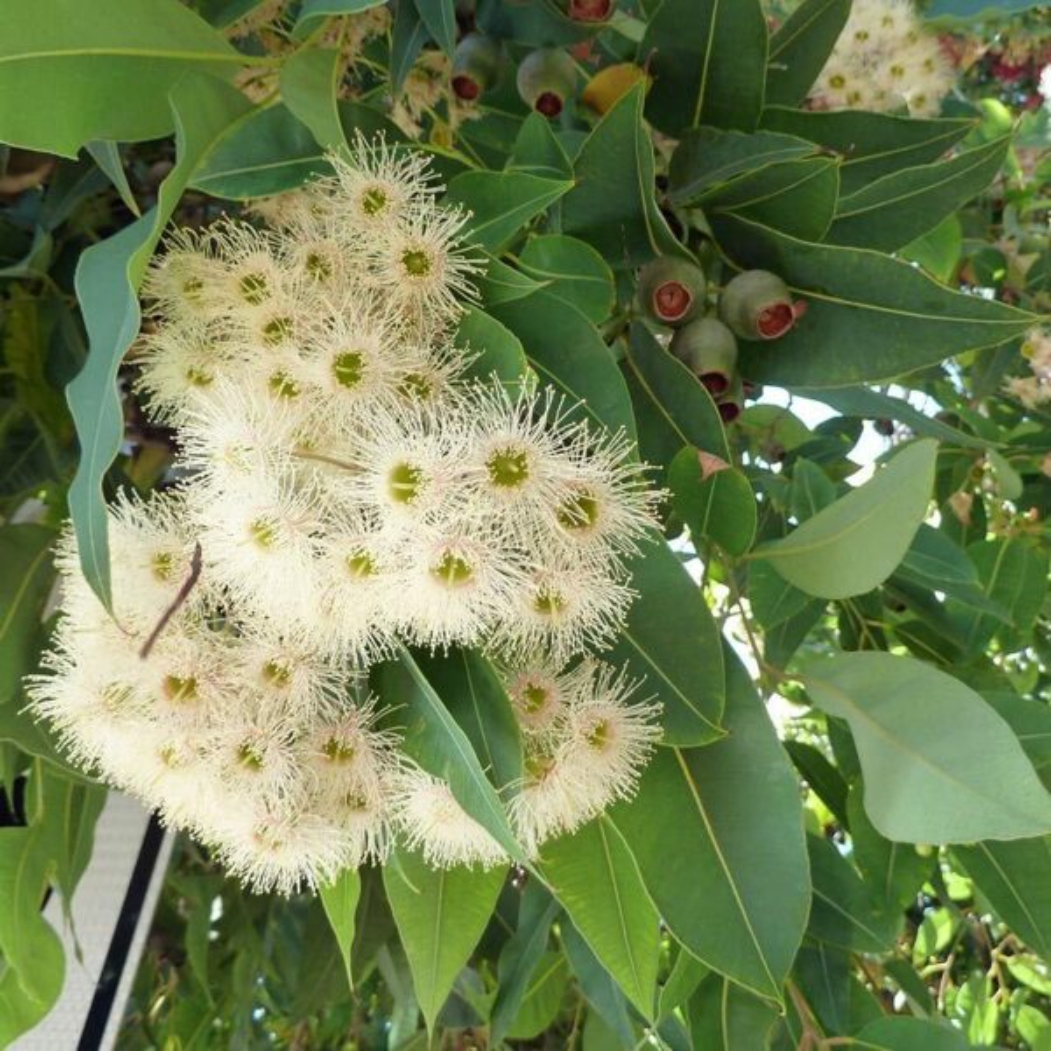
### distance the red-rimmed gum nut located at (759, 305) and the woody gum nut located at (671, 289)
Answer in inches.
0.9

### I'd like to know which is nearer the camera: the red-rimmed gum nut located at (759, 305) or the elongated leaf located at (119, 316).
elongated leaf

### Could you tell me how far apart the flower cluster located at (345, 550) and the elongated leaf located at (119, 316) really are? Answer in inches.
3.1

